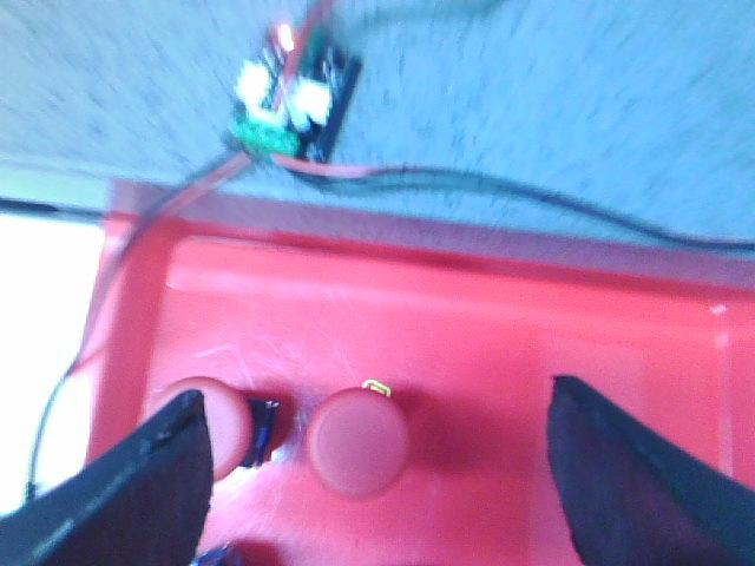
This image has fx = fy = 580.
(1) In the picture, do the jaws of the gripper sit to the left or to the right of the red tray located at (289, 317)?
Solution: Right
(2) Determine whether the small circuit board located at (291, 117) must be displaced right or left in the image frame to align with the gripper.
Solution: Right
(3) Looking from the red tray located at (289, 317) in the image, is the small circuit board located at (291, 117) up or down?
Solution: Up
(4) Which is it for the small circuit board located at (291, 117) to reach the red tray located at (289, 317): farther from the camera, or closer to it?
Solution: Farther
